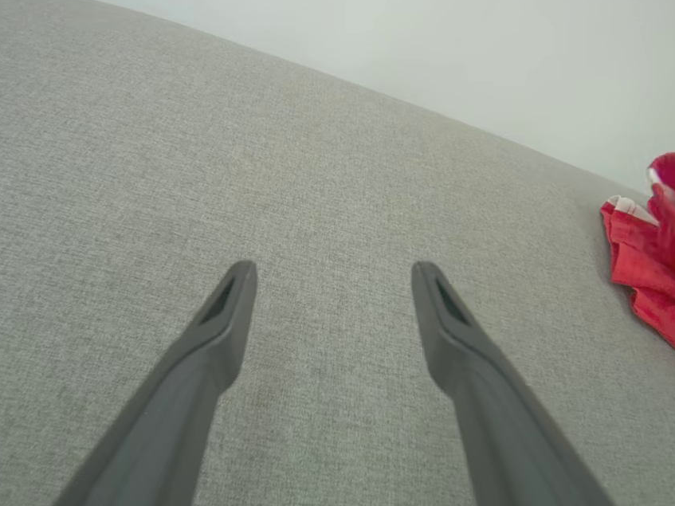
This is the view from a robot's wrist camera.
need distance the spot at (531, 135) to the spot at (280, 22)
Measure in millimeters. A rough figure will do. 384
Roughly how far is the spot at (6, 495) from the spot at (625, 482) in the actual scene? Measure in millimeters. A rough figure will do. 295
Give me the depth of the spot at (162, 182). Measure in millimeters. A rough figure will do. 228
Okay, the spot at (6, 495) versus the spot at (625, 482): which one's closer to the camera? spot at (6, 495)
